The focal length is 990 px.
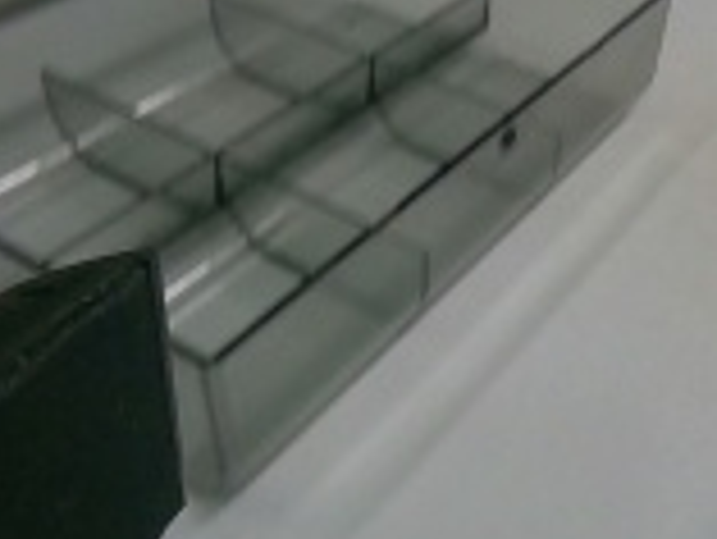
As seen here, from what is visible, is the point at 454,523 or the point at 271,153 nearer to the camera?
the point at 454,523

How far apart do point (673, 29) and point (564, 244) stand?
0.13 m

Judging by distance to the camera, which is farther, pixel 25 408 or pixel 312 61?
pixel 312 61

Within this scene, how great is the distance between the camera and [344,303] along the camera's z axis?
0.20 meters

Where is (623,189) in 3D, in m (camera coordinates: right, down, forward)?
(0.076, -0.023, 0.276)

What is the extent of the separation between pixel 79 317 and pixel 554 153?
0.636ft

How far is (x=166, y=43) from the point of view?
0.30 m

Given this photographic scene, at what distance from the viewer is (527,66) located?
320 millimetres

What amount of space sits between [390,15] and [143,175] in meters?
0.12

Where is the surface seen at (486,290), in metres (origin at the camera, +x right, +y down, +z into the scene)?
(0.032, 0.005, 0.247)

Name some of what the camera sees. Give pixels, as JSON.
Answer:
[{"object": "clear box", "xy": [216, 171]}]

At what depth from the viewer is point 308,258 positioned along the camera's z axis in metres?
0.25

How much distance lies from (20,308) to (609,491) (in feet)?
0.49

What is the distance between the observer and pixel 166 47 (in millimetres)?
303

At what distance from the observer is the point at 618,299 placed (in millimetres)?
242

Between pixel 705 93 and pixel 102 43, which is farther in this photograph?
pixel 705 93

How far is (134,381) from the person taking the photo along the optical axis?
0.09 metres

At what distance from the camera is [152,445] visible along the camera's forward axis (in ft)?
0.29
